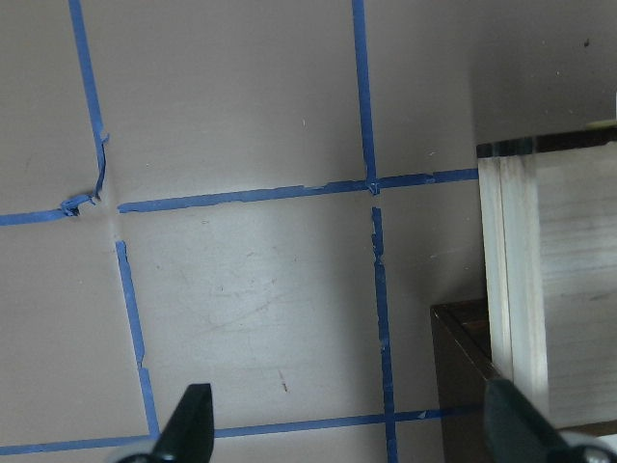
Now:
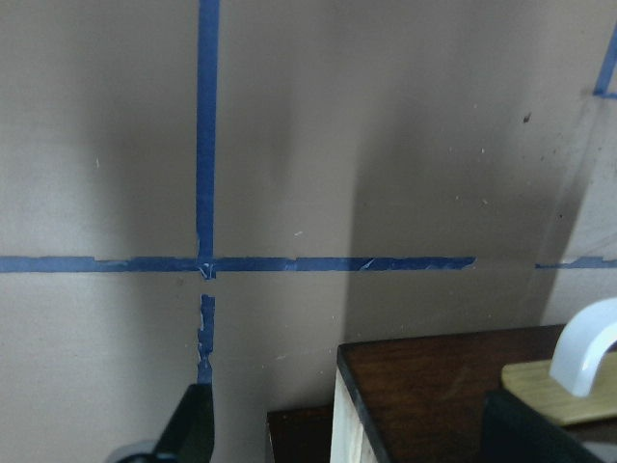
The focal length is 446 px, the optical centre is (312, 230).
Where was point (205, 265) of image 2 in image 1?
[372, 184]
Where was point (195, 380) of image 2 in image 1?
[373, 277]
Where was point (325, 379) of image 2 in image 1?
[471, 273]
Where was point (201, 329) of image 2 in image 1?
[373, 234]
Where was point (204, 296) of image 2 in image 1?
[374, 208]
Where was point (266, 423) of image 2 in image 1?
[430, 313]
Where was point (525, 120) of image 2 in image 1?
[586, 44]
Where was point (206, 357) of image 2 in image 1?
[379, 257]
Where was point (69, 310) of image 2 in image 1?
[291, 224]
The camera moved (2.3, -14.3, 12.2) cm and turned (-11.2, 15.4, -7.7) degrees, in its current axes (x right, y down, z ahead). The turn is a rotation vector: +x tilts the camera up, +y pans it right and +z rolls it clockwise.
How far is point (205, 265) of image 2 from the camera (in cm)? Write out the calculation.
Match in image 1: (372, 184)
Lens distortion: small
Corrected for the turn = (372, 184) rotated by (11.2, -15.4, 7.7) degrees = (263, 93)
Shift in y = 93 − 265 = -172 px
Pixels from centre = 93 − 230 = -137 px
Depth = (focal length × move down − pixels from centre × move ahead) ÷ shift = (446 × (-14.3) − (-137) × 12.2) ÷ (-172) = (-6377.8 − (-1671.4)) ÷ (-172) = -4706.4 ÷ (-172) = 27.4 cm
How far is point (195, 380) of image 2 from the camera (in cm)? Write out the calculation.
Match in image 1: (373, 277)
Lens distortion: small
Corrected for the turn = (373, 277) rotated by (11.2, -15.4, 7.7) degrees = (251, 189)
Shift in y = 189 − 380 = -191 px
Pixels from centre = 189 − 230 = -41 px
Depth = (focal length × move down − pixels from centre × move ahead) ÷ shift = (446 × (-14.3) − (-41) × 12.2) ÷ (-191) = (-6377.8 − (-500.2)) ÷ (-191) = -5877.6 ÷ (-191) = 30.8 cm
